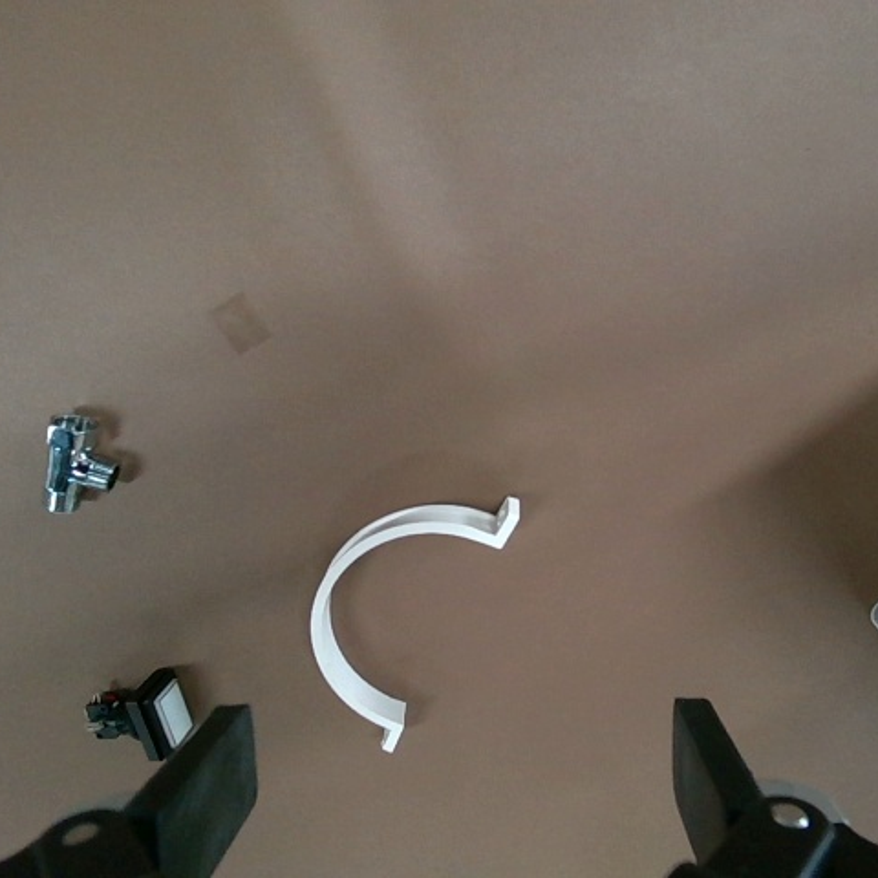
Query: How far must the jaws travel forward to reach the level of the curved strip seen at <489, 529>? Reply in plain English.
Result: The forward offset of the curved strip seen at <489, 529> from the gripper's fingertips along the gripper's pointing direction is 0.277m.
